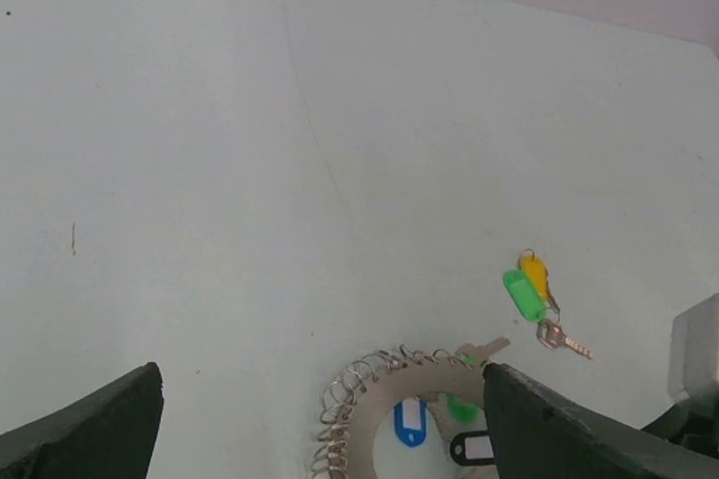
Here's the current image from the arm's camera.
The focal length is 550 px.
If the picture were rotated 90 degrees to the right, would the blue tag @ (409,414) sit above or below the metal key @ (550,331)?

above

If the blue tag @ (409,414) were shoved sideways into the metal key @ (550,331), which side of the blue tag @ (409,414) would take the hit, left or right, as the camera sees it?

right

